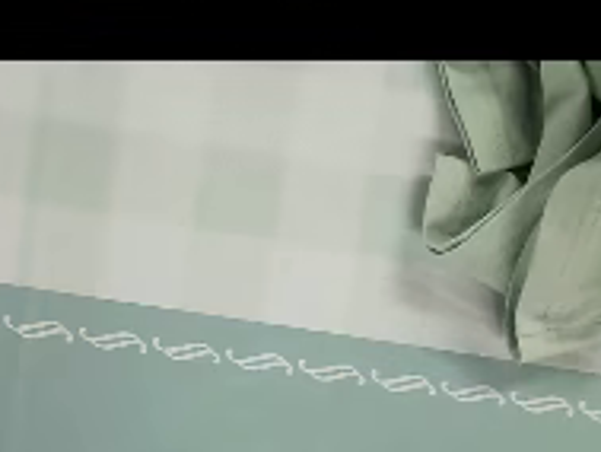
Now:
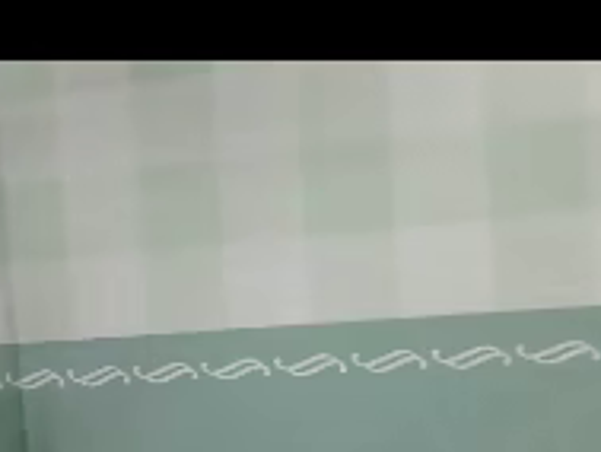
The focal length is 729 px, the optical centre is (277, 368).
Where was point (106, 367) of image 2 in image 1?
[123, 333]
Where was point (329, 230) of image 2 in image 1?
[372, 252]
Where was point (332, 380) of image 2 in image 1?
[348, 387]
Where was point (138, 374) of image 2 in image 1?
[156, 346]
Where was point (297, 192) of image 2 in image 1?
[350, 210]
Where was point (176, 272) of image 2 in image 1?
[217, 256]
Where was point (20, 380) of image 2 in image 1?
[21, 328]
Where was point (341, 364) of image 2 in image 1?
[359, 375]
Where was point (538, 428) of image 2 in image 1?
out of view
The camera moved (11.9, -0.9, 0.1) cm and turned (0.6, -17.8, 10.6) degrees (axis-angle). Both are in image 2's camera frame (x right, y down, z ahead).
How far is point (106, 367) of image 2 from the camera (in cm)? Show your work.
Same point in image 1: (123, 333)
Lens distortion: small
With the camera's turn undone = (123, 333) rotated by (-0.6, 17.8, -10.6) degrees = (348, 349)
Disparity in x = 348 - 106 = 242 px
Pixels from centre = 348 - 277 = 71 px
Depth = (focal length × move right - pixels from centre × move ahead) / disparity = (729 × 11.9 - 71 × 0.1) / 242 = (8675.1 - 7.1) / 242 = 8668 / 242 = 35.8 cm
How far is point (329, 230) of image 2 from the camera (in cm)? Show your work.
Same point in image 1: (372, 252)
Lens distortion: small
With the camera's turn undone = (372, 252) rotated by (-0.6, 17.8, -10.6) degrees = (593, 211)
Disparity in x = 593 - 329 = 264 px
Pixels from centre = 593 - 277 = 316 px
Depth = (focal length × move right - pixels from centre × move ahead) / disparity = (729 × 11.9 - 316 × 0.1) / 264 = (8675.1 - 31.6) / 264 = 8643.5 / 264 = 32.7 cm
